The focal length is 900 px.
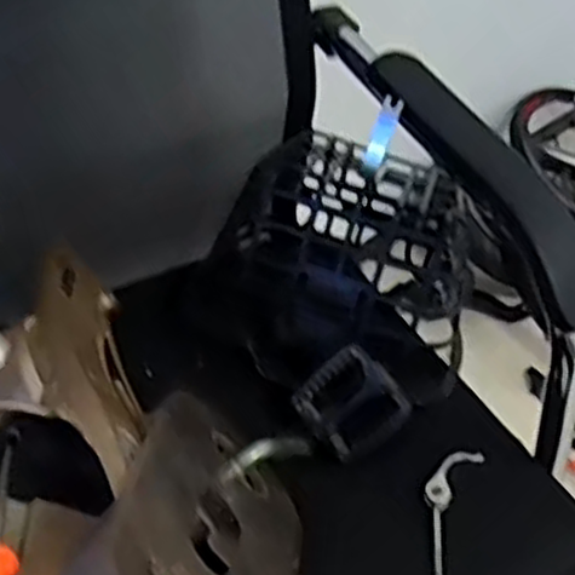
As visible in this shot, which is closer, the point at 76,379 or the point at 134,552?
the point at 134,552

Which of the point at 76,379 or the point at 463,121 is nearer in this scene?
the point at 76,379

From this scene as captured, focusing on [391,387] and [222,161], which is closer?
[391,387]

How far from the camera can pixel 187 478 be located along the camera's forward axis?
1.691 ft

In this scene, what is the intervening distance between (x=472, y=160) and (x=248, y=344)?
0.791 feet

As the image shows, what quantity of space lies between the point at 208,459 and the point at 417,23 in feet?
6.269

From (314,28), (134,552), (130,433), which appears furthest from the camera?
(314,28)

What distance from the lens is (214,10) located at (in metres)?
0.951

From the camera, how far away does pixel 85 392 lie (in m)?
0.536

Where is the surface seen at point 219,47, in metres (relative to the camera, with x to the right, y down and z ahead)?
(-0.071, -0.252, 0.971)

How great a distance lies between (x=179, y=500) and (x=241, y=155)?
610mm

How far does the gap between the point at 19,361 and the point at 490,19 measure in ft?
6.213

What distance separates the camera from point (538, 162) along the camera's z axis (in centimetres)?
152.7

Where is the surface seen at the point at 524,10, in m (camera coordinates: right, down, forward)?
(0.563, -0.657, 2.157)

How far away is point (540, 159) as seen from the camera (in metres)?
1.531

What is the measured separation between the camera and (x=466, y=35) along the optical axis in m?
2.234

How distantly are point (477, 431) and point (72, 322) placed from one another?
32.9 cm

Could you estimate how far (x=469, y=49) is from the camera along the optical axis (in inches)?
88.45

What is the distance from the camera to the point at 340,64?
80.4cm

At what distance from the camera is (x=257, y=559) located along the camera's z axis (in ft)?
1.664

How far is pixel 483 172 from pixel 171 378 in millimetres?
309

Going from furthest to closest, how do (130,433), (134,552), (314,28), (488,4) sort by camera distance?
(488,4) > (314,28) > (130,433) > (134,552)

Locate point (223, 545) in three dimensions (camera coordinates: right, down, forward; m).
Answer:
(-0.040, 0.162, 0.564)
